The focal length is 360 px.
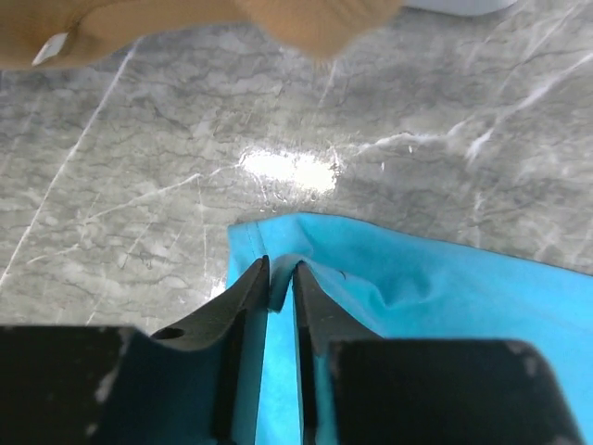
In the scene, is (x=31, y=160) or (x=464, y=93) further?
(x=31, y=160)

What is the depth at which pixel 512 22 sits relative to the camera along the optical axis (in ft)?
0.660

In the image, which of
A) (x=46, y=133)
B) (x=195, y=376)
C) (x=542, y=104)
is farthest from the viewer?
(x=46, y=133)

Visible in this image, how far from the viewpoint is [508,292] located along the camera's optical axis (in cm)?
21.2

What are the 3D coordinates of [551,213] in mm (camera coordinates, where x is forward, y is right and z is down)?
(208, 149, -6)

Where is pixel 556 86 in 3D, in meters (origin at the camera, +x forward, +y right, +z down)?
(0.201, 0.147, -0.078)

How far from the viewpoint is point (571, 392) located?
0.214 meters

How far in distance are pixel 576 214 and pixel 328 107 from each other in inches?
6.18

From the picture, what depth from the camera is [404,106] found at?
0.215m

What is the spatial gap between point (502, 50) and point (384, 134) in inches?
3.13

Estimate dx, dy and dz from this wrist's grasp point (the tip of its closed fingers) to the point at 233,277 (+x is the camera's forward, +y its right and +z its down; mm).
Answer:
(92, -35, 17)

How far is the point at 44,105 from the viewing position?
0.251 m

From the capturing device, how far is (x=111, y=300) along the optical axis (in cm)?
25.9

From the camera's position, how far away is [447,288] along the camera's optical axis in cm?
21.6

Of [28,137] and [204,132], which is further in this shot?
[28,137]

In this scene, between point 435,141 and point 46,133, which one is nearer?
point 435,141

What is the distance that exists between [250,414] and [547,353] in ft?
0.651

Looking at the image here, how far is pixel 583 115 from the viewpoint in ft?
0.658

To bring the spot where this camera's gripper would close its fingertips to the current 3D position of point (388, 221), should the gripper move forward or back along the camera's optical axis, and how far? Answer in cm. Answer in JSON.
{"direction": "forward", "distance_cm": 7.4}

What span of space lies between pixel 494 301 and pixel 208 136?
203 millimetres

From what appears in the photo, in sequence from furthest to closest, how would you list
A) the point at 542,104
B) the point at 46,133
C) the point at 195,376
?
the point at 46,133
the point at 542,104
the point at 195,376

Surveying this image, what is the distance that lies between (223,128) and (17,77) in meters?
0.157

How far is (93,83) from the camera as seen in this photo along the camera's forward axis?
0.802ft

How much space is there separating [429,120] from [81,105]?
230 millimetres

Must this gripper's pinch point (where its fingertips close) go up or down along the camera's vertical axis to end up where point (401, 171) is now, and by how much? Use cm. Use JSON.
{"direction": "up", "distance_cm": 5.0}

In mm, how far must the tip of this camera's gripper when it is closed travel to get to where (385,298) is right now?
98

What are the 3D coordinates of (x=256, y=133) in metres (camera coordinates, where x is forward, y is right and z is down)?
(0.230, -0.025, -0.058)
